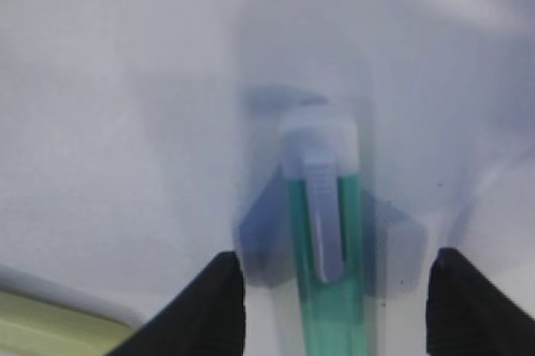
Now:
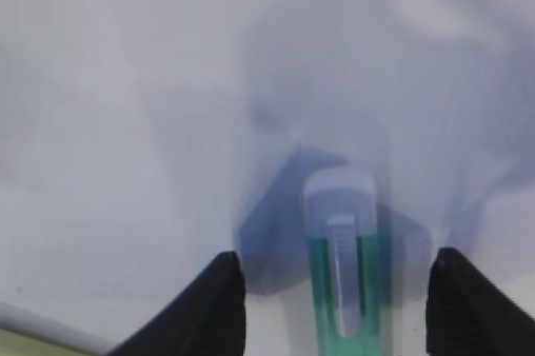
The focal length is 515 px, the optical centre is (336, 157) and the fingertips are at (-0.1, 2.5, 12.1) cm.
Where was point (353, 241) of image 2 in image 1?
[333, 182]
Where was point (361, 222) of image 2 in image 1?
[342, 162]
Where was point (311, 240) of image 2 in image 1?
[289, 184]
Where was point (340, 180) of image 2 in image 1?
[319, 117]
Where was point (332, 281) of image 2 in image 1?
[312, 229]
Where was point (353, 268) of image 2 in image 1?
[333, 212]
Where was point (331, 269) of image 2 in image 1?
[310, 215]
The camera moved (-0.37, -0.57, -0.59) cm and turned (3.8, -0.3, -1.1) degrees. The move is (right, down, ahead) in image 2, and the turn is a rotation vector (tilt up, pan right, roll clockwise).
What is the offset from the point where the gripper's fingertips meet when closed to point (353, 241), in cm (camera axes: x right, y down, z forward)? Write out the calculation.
Same point in image 1: (333, 182)
Lens distortion: small
Without the rotation = (333, 182) rotated by (-3.8, 0.3, 1.1) degrees = (335, 216)
Shift in y = 216 - 241 = -25 px
Pixels from centre = 216 - 157 = 59 px
Depth = (focal length * move down - pixels from centre * move ahead) / shift = (515 * (-0.57) - 59 * (-0.59)) / (-25) = (-293.55 - (-34.81)) / (-25) = -258.74 / (-25) = 10.3 cm
Right of the camera = (x - centre x) * depth / focal length = (353 - 336) * 10.3 / 515 = 0.3 cm
Down from the camera = (y - centre y) * depth / focal length = (241 - 157) * 10.3 / 515 = 1.7 cm
Offset = (right, down, depth) - fingertips = (0.3, 1.7, 10.3) - (-0.1, 2.5, 12.1) = (0.4, -0.8, -1.8) cm
Would closing now pinch that exact spot? maybe
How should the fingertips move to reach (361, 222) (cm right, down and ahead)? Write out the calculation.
Same point in image 1: (342, 162)
Lens distortion: small
Without the rotation = (342, 162) rotated by (-3.8, 0.3, 1.1) degrees = (344, 196)
Shift in y = 196 - 222 = -26 px
Pixels from centre = 196 - 157 = 39 px
Depth = (focal length * move down - pixels from centre * move ahead) / shift = (515 * (-0.57) - 39 * (-0.59)) / (-26) = (-293.55 - (-23.01)) / (-26) = -270.54 / (-26) = 10.4 cm
Right of the camera = (x - centre x) * depth / focal length = (361 - 336) * 10.4 / 515 = 0.5 cm
Down from the camera = (y - centre y) * depth / focal length = (222 - 157) * 10.4 / 515 = 1.3 cm
Offset = (right, down, depth) - fingertips = (0.5, 1.3, 10.4) - (-0.1, 2.5, 12.1) = (0.6, -1.2, -1.7) cm
Would closing now pinch that exact spot? no
